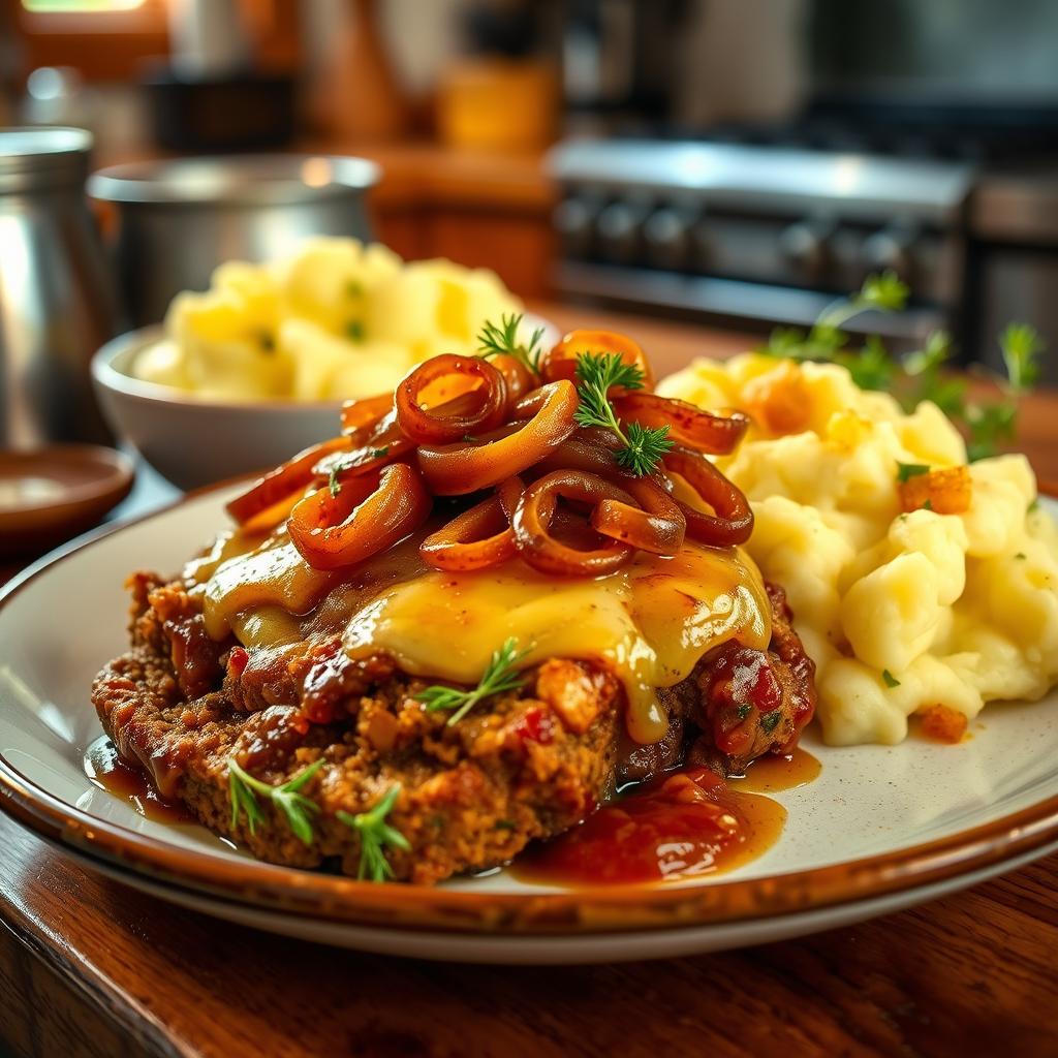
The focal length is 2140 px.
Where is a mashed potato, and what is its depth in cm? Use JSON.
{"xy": [320, 323], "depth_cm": 66.1}
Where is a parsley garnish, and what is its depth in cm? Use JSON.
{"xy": [919, 363], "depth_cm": 63.5}
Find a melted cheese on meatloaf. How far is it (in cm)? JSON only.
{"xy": [493, 609], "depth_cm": 46.3}
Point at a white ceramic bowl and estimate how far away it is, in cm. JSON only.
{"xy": [210, 424], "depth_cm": 63.0}
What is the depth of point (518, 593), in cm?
46.7
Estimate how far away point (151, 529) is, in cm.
59.6
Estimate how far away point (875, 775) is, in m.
0.486
